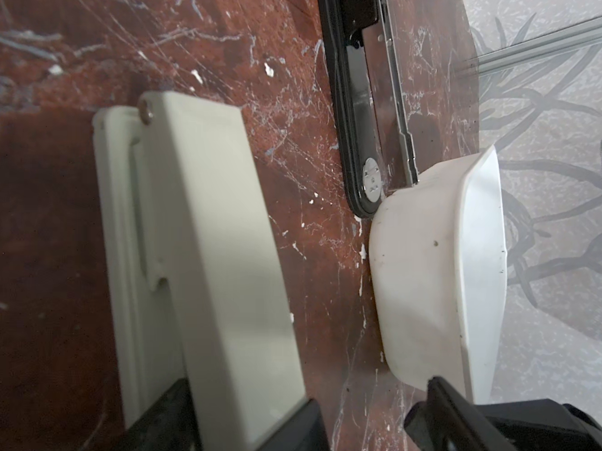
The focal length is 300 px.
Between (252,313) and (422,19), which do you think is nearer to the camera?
(252,313)

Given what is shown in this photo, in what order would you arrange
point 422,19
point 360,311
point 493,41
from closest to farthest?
point 360,311, point 422,19, point 493,41

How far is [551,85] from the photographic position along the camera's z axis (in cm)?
65.2

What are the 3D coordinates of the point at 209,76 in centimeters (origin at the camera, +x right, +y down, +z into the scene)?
(-3.6, -5.5, 12.0)

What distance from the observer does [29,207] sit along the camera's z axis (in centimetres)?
7.9

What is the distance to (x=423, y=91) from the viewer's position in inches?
13.58

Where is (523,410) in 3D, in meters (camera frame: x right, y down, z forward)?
(0.106, 0.082, 0.141)

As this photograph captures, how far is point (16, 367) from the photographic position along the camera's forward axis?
0.076 metres

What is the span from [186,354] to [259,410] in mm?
23

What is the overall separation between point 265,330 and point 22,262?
6.2 cm

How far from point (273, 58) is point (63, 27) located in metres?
0.086

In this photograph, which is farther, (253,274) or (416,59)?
(416,59)

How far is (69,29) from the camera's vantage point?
0.280 feet

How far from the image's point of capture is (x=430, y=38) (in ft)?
1.219

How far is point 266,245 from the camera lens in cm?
8.6

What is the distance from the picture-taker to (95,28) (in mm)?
90

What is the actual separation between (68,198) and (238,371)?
63 millimetres

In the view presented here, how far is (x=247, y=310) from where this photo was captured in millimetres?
78

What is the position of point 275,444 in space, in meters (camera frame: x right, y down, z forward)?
(-0.006, 0.050, 0.074)

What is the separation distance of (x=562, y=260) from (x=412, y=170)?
61.6cm

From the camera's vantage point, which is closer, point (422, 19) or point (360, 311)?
point (360, 311)

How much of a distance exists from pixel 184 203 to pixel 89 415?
0.209 ft

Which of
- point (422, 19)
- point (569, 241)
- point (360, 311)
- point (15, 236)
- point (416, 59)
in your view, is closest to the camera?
point (15, 236)
